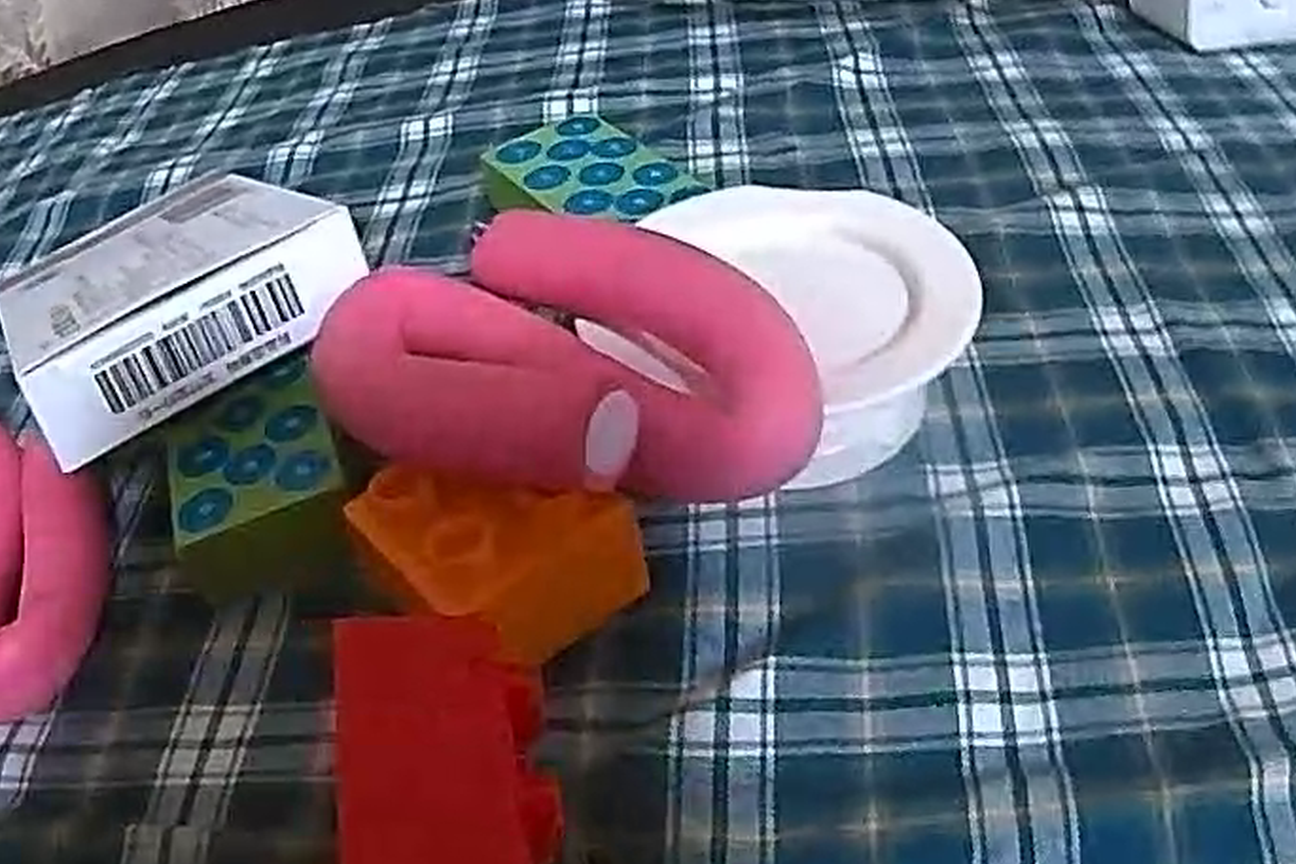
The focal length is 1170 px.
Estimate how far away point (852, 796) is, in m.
0.14
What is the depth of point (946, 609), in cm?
15.5
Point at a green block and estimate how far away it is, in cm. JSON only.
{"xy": [260, 484], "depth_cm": 18.6}
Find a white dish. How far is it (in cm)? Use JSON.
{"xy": [856, 324], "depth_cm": 17.1}
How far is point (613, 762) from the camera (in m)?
0.15
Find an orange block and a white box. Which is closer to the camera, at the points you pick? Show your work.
Orange block: at (496, 560), depth ≈ 15.6 cm
White box: at (193, 343), depth ≈ 18.7 cm
Comparison: 15.6 < 18.7
Answer: orange block
